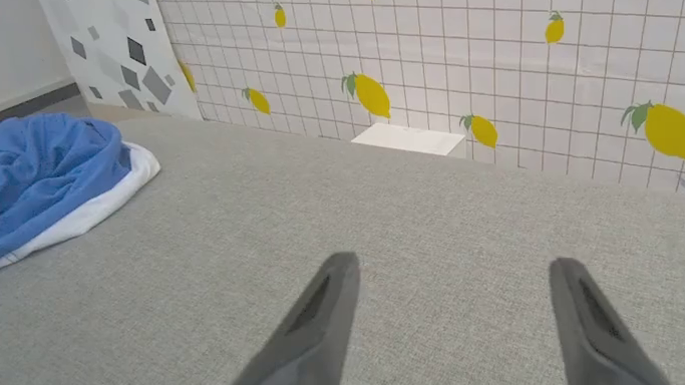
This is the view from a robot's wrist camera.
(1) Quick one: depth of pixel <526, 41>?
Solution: Approx. 31.8 in.
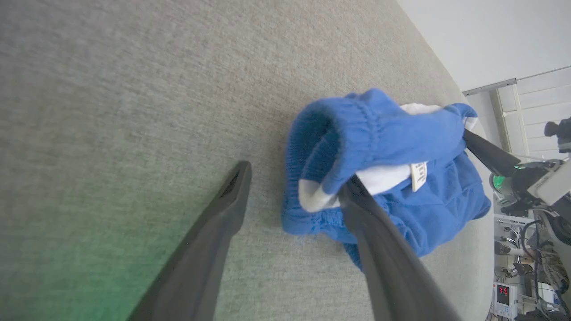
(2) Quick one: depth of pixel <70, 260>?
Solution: Approx. 2.5 in.
